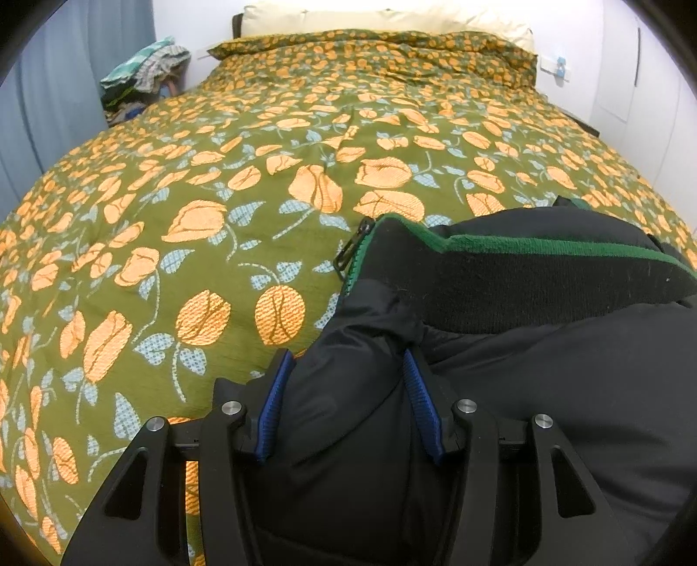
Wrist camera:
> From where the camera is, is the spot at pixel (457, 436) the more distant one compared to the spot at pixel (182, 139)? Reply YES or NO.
NO
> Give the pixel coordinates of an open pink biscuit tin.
no open pink biscuit tin visible
